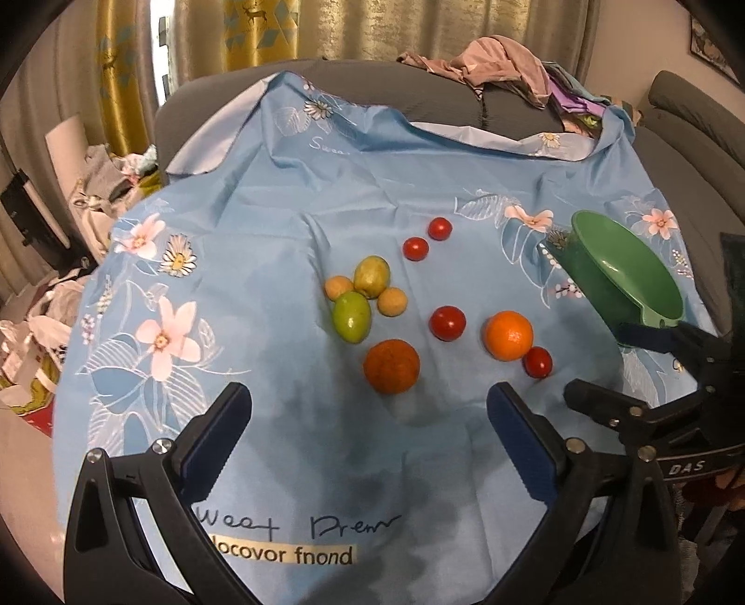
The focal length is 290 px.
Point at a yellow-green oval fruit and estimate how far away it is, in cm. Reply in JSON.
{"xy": [371, 280], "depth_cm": 25.9}
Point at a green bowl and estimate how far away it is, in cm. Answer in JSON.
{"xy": [604, 280], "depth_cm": 22.3}
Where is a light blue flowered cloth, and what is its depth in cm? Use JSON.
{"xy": [350, 494], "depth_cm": 15.3}
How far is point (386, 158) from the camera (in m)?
0.50
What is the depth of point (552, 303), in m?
0.28
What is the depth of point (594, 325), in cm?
23.2
